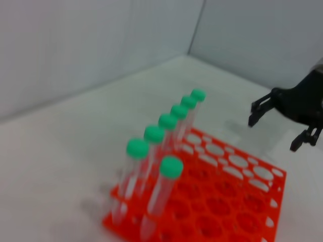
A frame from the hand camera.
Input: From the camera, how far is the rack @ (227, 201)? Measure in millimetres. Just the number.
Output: 351
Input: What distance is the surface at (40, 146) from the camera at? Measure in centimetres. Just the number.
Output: 42.0
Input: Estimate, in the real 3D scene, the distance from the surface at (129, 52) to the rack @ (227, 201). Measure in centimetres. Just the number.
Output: 41.5
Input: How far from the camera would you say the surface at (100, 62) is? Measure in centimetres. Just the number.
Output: 58.6
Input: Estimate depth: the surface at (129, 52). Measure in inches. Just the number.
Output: 25.9
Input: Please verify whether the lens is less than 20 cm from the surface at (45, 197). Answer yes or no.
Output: no
